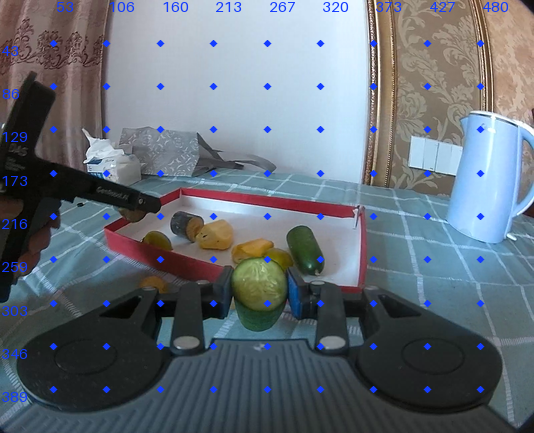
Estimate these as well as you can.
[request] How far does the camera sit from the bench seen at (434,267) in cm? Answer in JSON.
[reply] {"result_cm": 26.5}
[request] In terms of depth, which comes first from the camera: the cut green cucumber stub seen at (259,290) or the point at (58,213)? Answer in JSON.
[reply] {"result": "cut green cucumber stub seen at (259,290)"}
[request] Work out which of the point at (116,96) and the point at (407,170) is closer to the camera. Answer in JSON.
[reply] {"result": "point at (407,170)"}
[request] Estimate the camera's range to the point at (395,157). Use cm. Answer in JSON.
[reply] {"result_cm": 61.7}
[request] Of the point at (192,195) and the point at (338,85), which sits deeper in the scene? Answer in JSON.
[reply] {"result": "point at (338,85)"}
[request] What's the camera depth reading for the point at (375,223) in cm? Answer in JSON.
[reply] {"result_cm": 39.5}
